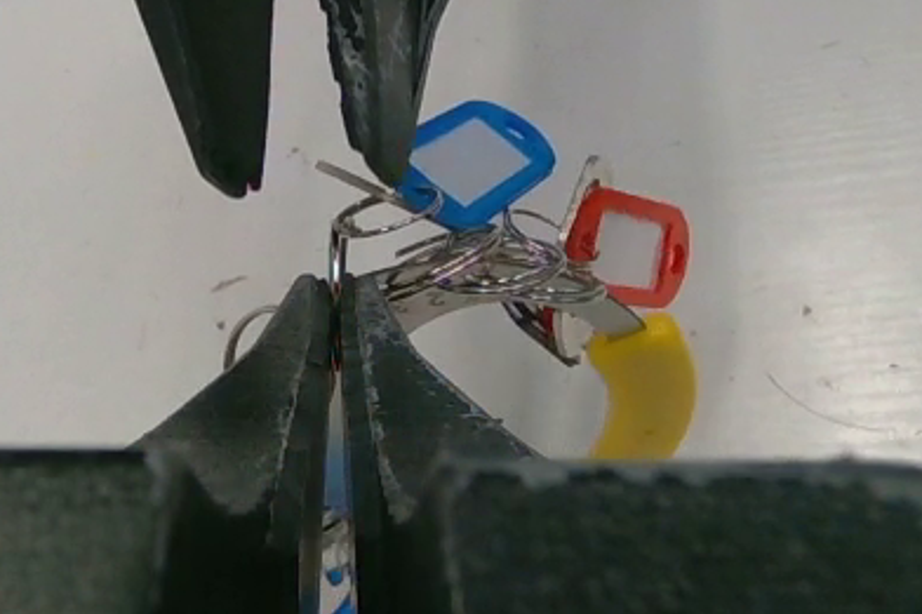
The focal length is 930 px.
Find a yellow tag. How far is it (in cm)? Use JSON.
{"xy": [647, 370], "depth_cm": 16.8}
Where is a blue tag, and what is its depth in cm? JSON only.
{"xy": [478, 154], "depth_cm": 15.8}
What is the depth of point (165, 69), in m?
0.141
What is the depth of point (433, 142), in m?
0.160
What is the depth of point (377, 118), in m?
0.133
